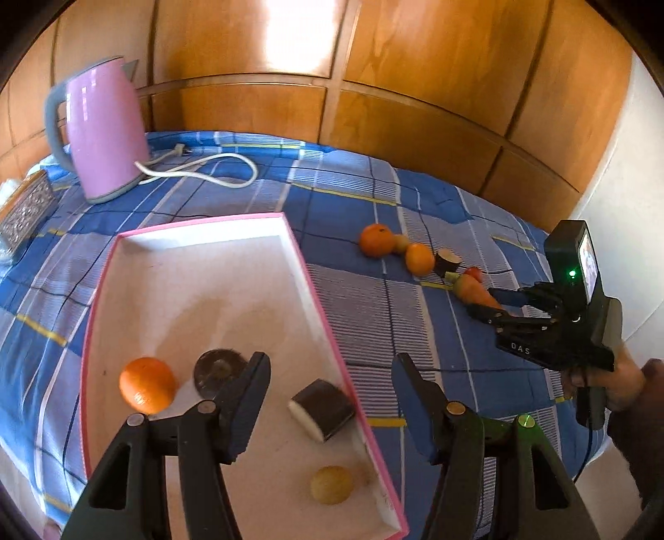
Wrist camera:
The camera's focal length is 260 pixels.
Query: Guess how far the spot at pixel column 394, row 126 is from the lens.
a. 41.0 centimetres
b. 18.9 centimetres
Result: a
Query: How do the spot at pixel column 391, row 249 and the spot at pixel column 269, row 448 compare, which is closer to the camera?
a. the spot at pixel column 269, row 448
b. the spot at pixel column 391, row 249
Result: a
Query: What depth would a depth sensor at the camera report for the spot at pixel column 343, row 436?
a. 33.6 centimetres
b. 15.4 centimetres
Result: b
Query: Okay, the spot at pixel column 543, row 341 versus the spot at pixel column 503, row 279: which one's closer to the camera?
a. the spot at pixel column 543, row 341
b. the spot at pixel column 503, row 279
Result: a
Query: In the actual world, the spot at pixel column 269, row 448 is how far from the spot at pixel column 343, row 436?
a. 9.1 centimetres
b. 5.1 centimetres
Result: b
Query: What is the depth value of the spot at pixel column 361, row 384?
a. 18.5 centimetres
b. 8.7 centimetres
Result: a
